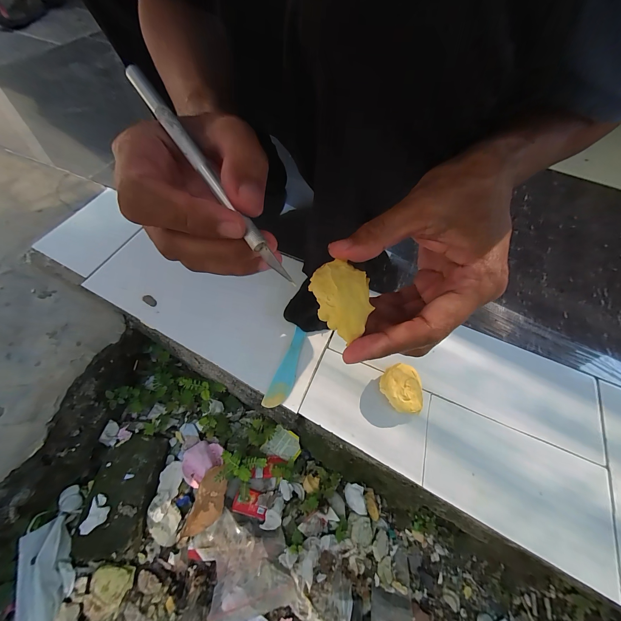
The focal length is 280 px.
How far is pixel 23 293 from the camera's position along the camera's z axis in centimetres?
44.4

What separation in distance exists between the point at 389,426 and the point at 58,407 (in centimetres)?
44.0

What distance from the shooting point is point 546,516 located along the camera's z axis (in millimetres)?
337

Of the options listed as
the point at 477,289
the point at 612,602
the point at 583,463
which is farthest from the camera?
the point at 583,463

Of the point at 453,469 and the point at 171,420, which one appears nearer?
the point at 453,469

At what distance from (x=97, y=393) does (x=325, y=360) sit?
34.7cm

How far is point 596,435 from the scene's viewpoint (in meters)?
0.392

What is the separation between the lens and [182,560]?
401 millimetres

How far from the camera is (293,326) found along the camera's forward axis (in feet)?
1.437

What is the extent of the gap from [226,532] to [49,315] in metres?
0.421

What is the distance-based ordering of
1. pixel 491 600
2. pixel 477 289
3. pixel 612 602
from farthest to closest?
pixel 491 600, pixel 612 602, pixel 477 289

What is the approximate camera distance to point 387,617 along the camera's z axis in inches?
15.98

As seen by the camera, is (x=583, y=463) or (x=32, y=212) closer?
(x=583, y=463)

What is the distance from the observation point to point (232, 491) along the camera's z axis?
442 mm

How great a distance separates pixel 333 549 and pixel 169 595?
0.242 m

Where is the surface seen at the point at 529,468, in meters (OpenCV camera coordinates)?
(0.282, 0.204, 0.362)

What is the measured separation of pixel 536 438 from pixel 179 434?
1.770ft

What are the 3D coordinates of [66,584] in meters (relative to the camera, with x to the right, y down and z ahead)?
(-0.330, 0.371, 0.379)

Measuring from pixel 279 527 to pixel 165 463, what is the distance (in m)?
0.208

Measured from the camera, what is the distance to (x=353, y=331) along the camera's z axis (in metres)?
0.146

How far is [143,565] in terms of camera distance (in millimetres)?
408

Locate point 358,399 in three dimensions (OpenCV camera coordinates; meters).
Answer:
(0.067, 0.124, 0.391)

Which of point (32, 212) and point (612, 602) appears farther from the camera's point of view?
point (32, 212)
